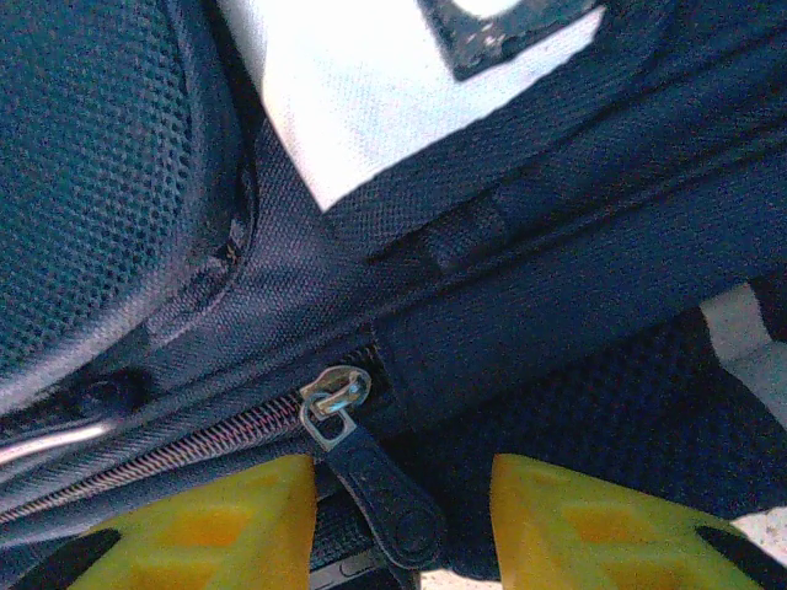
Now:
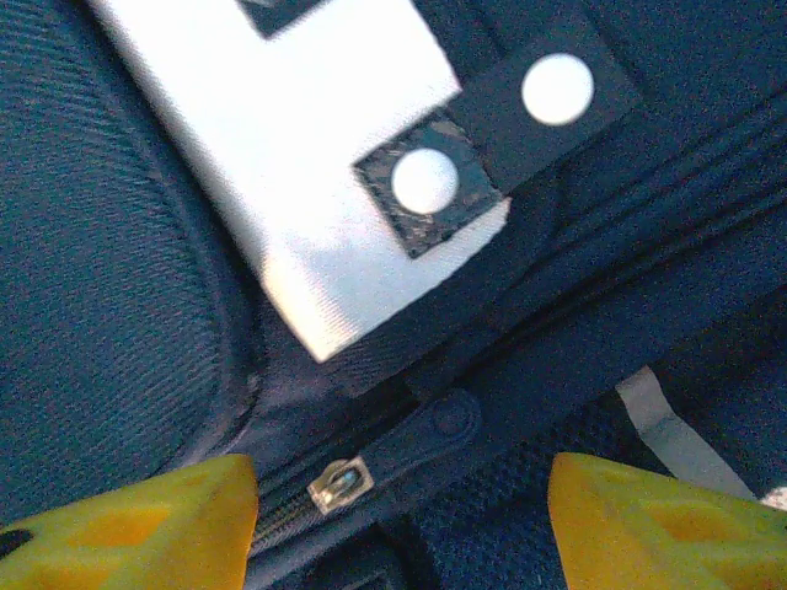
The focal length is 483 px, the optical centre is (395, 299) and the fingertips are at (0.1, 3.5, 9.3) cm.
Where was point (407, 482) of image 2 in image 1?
[428, 395]
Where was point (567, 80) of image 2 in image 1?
out of view
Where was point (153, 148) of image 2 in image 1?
out of view
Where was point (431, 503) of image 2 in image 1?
[462, 416]
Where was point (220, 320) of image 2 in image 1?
[194, 112]
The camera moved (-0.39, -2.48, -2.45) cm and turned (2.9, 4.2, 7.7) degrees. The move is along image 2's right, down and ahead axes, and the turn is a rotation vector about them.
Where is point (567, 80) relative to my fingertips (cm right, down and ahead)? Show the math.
In image 1: out of view, so can't triangulate
Depth by eye ≈ 10.1 cm
Right of the camera = (x - centre x) · depth / focal length = (567 - 395) · 10.1 / 483 = 3.6 cm
Down from the camera = (y - centre y) · depth / focal length = (80 - 299) · 10.1 / 483 = -4.6 cm
Offset = (right, down, depth) - fingertips = (3.6, -4.6, 10.1) - (0.1, 3.5, 9.3) = (3.5, -8.1, 0.8) cm
Would the fingertips close on that exact spot? no
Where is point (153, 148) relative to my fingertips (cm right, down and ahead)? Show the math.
In image 1: out of view, so can't triangulate
Depth by eye ≈ 10.3 cm
Right of the camera = (x - centre x) · depth / focal length = (153 - 395) · 10.3 / 483 = -5.2 cm
Down from the camera = (y - centre y) · depth / focal length = (148 - 299) · 10.3 / 483 = -3.2 cm
Offset = (right, down, depth) - fingertips = (-5.2, -3.2, 10.3) - (0.1, 3.5, 9.3) = (-5.3, -6.7, 1.0) cm
Would the fingertips close on that exact spot? no
